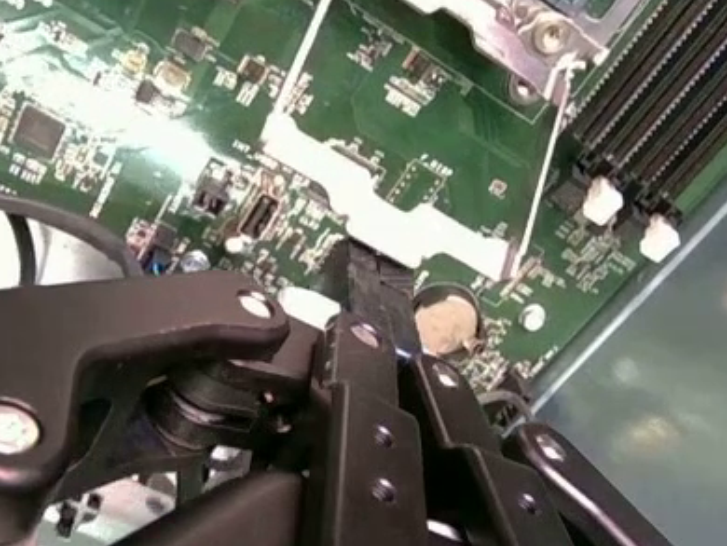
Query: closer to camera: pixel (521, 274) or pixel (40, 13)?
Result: Pixel (40, 13)
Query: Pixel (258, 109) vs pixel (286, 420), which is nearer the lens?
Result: Pixel (286, 420)
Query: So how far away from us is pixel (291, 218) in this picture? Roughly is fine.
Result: 203 mm
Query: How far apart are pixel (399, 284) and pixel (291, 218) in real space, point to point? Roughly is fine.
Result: 52 mm
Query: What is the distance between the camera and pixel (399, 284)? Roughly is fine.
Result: 163 mm
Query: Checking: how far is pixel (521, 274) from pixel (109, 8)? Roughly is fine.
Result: 130 mm
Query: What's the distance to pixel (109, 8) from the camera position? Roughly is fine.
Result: 174 mm
